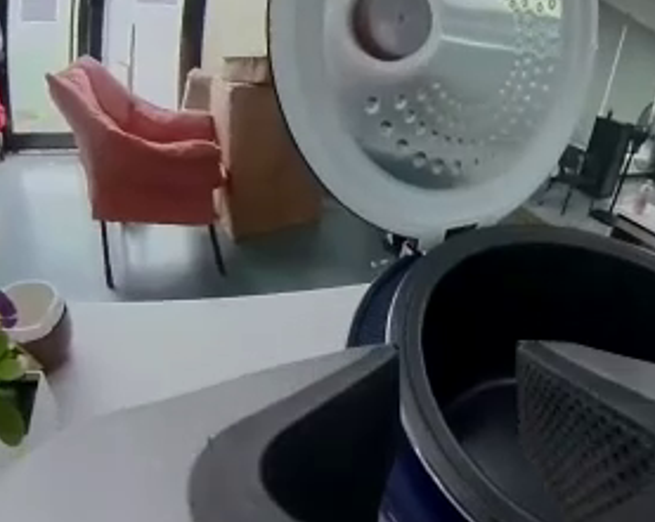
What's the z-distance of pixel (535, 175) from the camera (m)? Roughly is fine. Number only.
0.24
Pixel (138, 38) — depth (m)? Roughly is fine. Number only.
2.31
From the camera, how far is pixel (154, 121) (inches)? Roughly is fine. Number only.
66
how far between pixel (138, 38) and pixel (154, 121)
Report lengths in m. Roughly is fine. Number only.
1.24
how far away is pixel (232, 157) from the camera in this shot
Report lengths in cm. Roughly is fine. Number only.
168
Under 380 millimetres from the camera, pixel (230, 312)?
no
